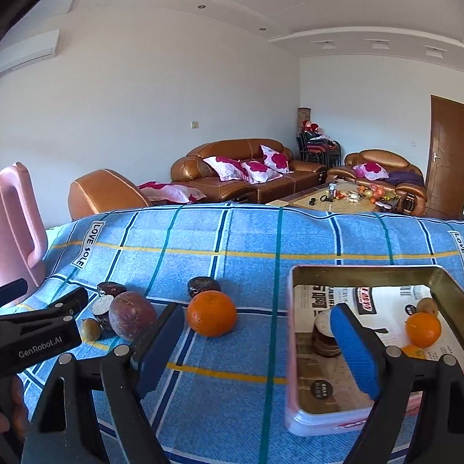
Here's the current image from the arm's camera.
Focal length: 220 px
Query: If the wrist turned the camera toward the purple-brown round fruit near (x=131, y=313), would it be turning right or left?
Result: Left.
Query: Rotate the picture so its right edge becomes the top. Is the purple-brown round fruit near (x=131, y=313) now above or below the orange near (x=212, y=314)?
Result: Below.
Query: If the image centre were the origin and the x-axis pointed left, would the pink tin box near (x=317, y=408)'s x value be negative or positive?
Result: Negative.
